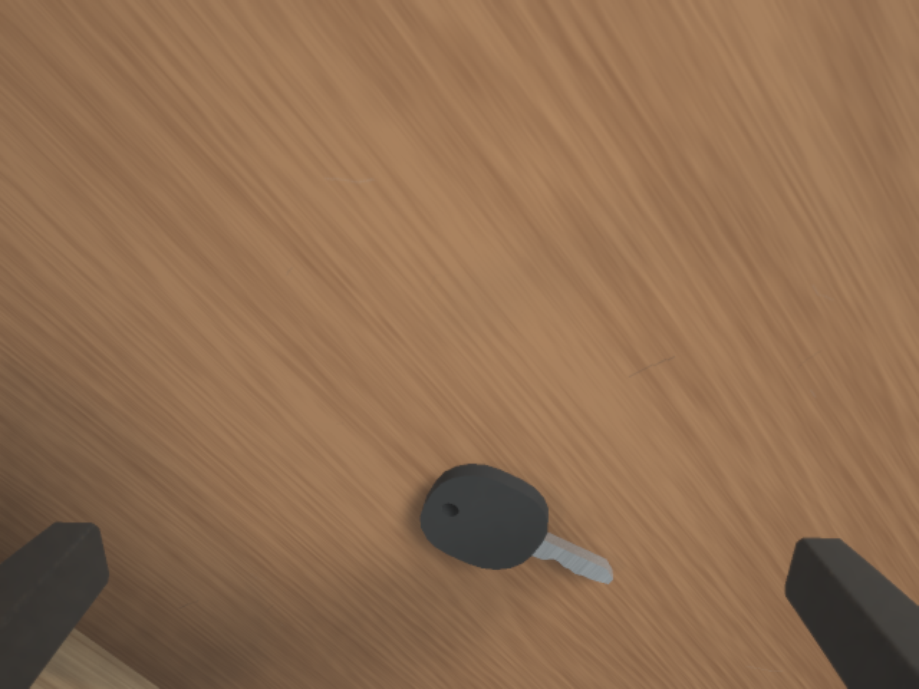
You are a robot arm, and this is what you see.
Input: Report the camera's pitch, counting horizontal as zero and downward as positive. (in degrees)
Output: 58°
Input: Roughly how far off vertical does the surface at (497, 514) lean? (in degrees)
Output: 90°
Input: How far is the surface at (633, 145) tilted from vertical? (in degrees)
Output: 90°
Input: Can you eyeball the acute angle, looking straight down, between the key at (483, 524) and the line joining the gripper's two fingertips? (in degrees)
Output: 23°
